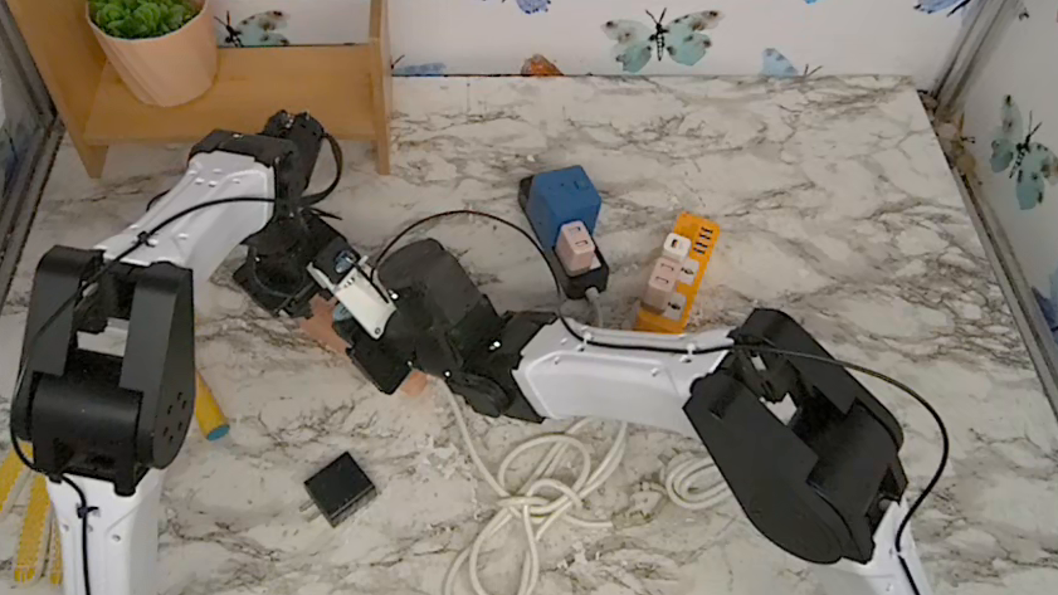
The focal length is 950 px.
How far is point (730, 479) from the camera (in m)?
0.57
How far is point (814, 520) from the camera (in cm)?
53.3
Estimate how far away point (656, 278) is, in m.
0.97
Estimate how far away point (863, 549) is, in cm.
54.9
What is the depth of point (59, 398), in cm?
56.5
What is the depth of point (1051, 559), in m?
0.86
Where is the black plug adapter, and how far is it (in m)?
(337, 487), 0.880 m
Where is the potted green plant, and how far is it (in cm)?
(152, 24), 103.4 cm
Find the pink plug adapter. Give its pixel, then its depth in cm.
(576, 252), 99.4 cm
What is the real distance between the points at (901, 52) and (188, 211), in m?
0.96
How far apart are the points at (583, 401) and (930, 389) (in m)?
0.49
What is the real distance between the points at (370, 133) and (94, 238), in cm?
33.9
